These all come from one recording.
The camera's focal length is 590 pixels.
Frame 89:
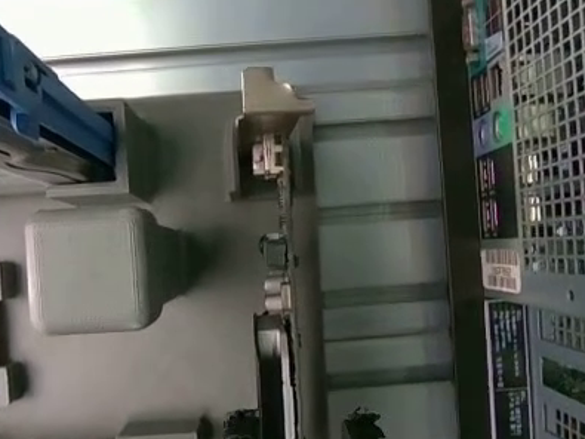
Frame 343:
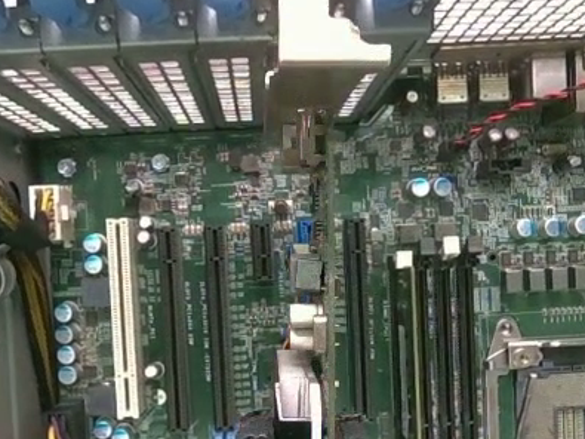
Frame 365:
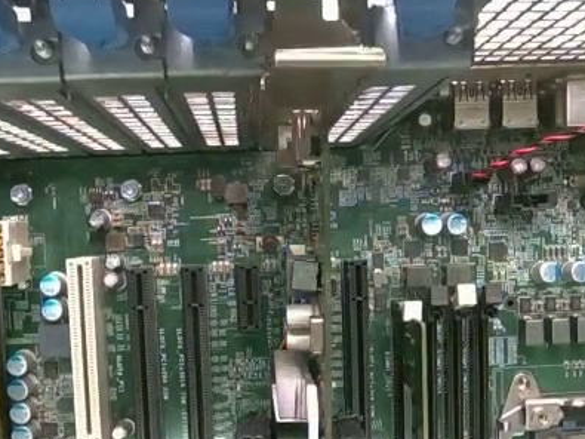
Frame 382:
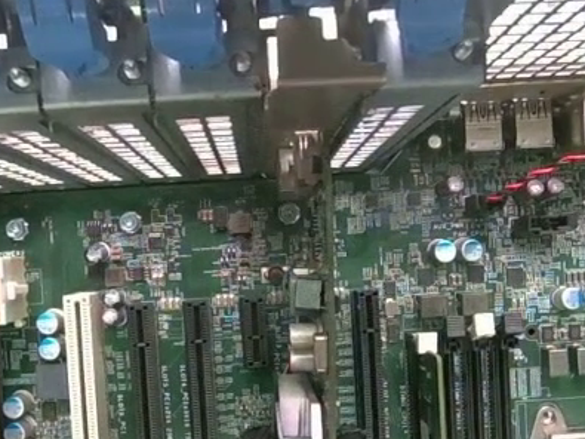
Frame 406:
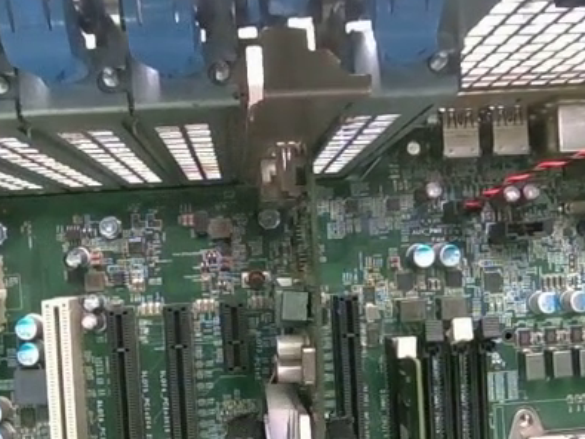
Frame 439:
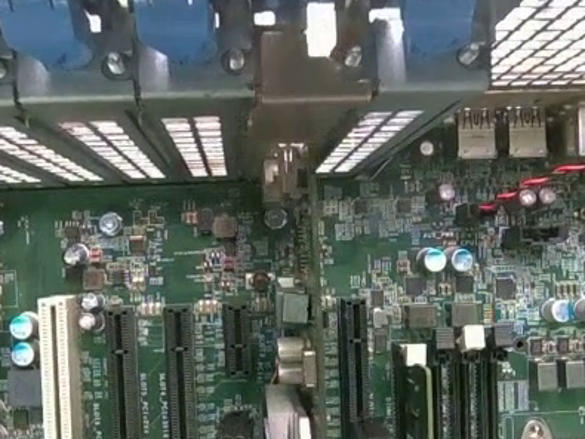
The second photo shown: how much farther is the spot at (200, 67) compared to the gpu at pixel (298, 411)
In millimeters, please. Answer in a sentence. It's 36 mm deeper.
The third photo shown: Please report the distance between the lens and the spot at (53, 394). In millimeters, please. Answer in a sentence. It's about 217 mm away.
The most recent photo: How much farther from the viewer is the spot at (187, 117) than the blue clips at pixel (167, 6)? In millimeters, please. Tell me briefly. Roughly 28 mm.
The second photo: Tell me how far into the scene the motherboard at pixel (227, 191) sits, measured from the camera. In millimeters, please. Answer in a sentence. That's 261 mm.
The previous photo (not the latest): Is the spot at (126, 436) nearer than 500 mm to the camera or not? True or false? true
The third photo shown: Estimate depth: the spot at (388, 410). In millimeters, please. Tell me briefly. 227 mm, roughly.
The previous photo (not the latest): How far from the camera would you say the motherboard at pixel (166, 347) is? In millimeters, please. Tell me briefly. Close to 208 mm.
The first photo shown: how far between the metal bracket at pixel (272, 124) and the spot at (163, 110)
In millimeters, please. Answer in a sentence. I get 121 mm.
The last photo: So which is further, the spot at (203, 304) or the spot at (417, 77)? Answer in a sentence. The spot at (203, 304) is the more distant one.
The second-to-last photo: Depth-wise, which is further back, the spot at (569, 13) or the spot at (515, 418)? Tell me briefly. The spot at (515, 418), by depth.
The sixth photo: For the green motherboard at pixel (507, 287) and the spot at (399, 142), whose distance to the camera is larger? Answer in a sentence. The green motherboard at pixel (507, 287) is the farther one.
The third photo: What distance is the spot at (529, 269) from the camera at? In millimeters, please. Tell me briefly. Estimated at 232 mm.
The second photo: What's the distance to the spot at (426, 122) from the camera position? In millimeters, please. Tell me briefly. 266 mm.
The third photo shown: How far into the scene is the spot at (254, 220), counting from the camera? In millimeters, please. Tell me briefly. Close to 225 mm.
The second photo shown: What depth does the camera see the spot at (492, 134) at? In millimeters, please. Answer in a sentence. Its depth is about 256 mm.
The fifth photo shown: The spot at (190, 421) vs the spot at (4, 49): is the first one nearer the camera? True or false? false
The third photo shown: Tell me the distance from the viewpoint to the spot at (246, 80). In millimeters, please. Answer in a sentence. It's about 125 mm away.
